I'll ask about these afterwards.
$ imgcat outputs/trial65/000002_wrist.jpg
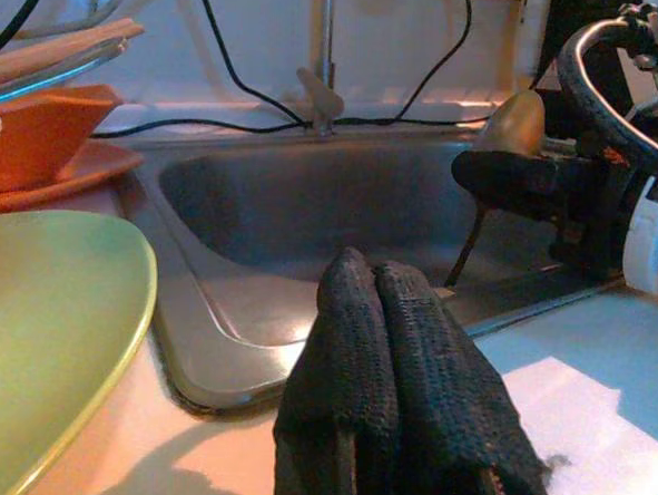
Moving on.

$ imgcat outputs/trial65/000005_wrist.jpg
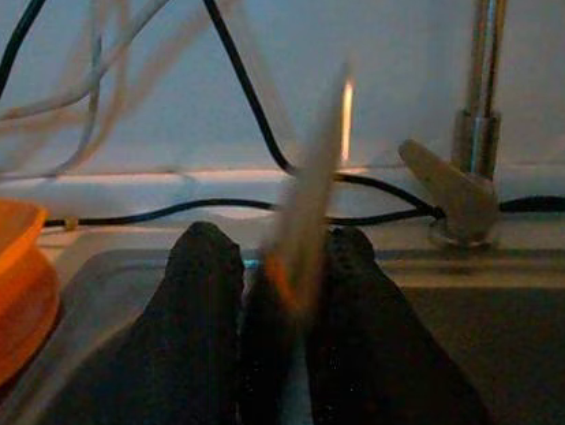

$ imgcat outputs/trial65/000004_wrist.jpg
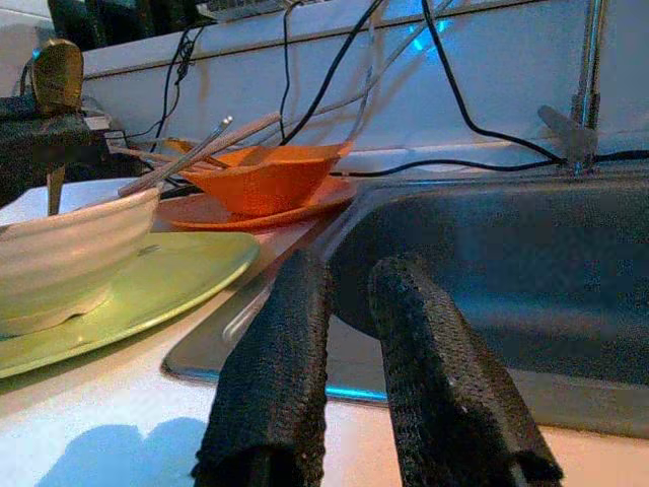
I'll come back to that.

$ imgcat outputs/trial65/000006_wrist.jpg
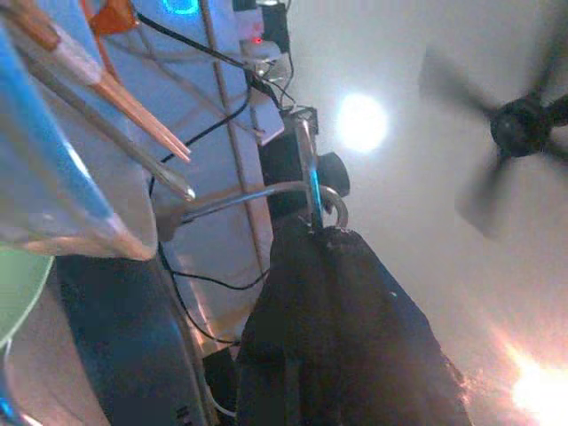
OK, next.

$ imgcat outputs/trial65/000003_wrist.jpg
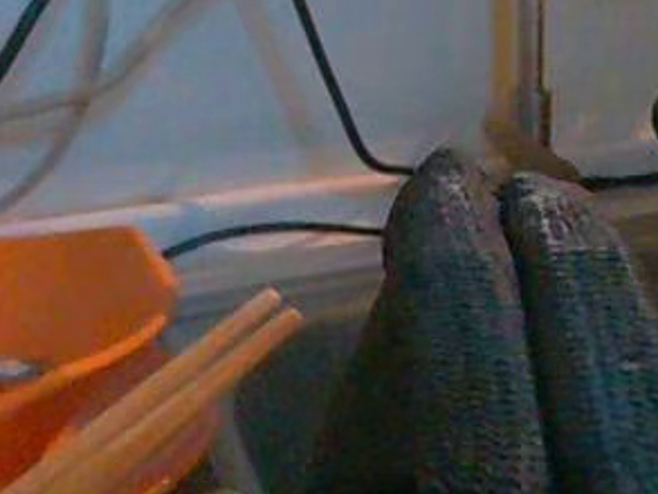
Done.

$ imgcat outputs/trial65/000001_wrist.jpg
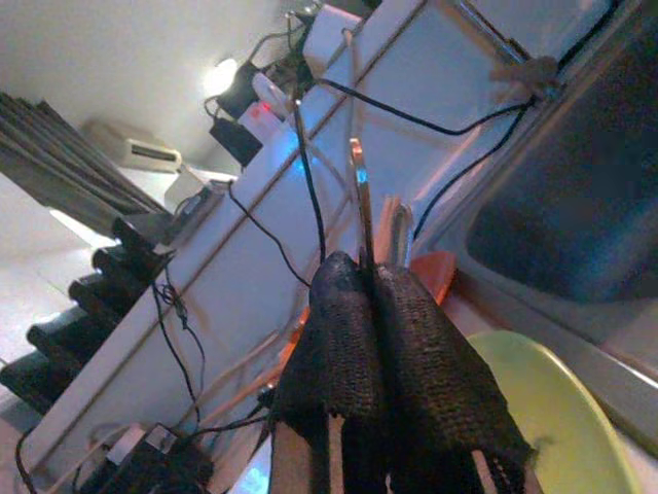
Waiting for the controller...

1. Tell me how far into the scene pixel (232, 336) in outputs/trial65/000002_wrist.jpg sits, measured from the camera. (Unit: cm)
16.5 cm
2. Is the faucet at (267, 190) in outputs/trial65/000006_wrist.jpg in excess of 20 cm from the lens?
Yep
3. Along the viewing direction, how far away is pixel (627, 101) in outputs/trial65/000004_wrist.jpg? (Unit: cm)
44.6 cm
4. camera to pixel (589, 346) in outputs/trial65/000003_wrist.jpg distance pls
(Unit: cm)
6.6 cm
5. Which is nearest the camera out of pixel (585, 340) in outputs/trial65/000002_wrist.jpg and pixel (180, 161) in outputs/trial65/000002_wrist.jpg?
Pixel (585, 340) in outputs/trial65/000002_wrist.jpg
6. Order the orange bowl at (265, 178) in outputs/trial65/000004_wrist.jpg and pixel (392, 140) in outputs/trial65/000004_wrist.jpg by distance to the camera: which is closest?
The orange bowl at (265, 178) in outputs/trial65/000004_wrist.jpg
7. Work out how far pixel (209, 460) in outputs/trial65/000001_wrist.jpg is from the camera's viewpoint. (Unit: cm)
56.2 cm
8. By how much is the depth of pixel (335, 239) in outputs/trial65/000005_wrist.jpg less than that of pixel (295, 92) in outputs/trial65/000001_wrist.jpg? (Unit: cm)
43.7 cm
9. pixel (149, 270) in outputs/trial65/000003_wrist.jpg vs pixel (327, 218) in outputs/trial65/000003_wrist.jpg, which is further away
Pixel (327, 218) in outputs/trial65/000003_wrist.jpg
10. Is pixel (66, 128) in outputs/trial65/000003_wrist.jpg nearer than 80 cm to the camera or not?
Yep
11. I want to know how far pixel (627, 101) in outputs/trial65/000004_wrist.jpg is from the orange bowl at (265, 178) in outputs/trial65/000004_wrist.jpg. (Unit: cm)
40.7 cm
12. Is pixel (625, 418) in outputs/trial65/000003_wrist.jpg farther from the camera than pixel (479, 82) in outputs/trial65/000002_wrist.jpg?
Nope
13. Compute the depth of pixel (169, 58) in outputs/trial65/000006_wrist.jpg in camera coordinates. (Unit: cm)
47.3 cm
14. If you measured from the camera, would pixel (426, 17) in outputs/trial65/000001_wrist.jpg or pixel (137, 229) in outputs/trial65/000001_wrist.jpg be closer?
Pixel (426, 17) in outputs/trial65/000001_wrist.jpg
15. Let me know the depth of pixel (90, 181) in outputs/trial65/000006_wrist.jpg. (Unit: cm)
7.1 cm
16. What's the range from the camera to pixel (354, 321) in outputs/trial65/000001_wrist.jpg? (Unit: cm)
7.1 cm
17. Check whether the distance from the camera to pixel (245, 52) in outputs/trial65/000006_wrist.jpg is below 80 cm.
Yep
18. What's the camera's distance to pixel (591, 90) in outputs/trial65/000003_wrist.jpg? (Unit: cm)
58.0 cm
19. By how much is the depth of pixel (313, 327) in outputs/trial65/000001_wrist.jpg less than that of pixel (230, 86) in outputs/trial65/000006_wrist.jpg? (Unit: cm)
45.4 cm
